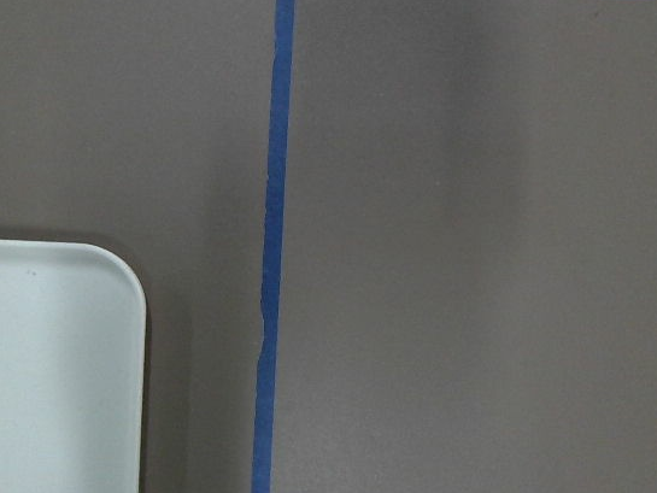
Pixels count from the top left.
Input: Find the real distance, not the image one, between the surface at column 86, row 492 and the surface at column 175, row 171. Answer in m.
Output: 0.181
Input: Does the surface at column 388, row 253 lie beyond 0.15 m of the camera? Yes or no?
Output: Yes
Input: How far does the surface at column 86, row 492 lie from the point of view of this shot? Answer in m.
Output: 0.298
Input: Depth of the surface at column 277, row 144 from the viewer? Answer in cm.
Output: 29.7
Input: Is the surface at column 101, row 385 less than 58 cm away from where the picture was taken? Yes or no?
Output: Yes
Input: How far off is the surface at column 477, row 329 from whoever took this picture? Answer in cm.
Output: 30.1
